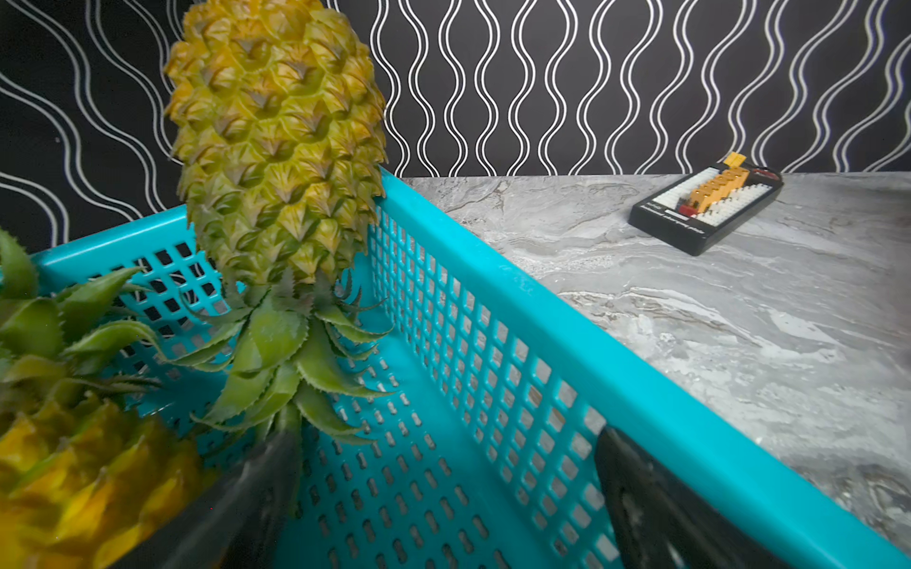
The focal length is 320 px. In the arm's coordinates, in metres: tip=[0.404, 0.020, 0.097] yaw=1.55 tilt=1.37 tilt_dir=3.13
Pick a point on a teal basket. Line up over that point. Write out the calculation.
Teal basket: pixel (472, 487)
Going straight down, the gripper lands at: (461, 537)
Gap right in the image: about 0.007 m
Gap up in the image: about 0.019 m
Image right, in the arm's axes = (cos(yaw), sin(yaw)) = (cos(1.55), sin(1.55)) = (0.021, 1.000)
Image up, in the arm's axes = (-sin(yaw), cos(yaw)) = (-1.000, 0.021)
Move = gap right * image right + gap up * image up = 0.007 * (0.021, 1.000) + 0.019 * (-1.000, 0.021) = (-0.019, 0.007) m
New position = tip + move = (0.404, 0.020) + (-0.019, 0.007) = (0.385, 0.027) m
Distance to move = sqrt((-0.019)^2 + 0.007^2) = 0.02025 m
Lined up to begin with (within 0.02 m)? 0.02025 >= 0.02, so no
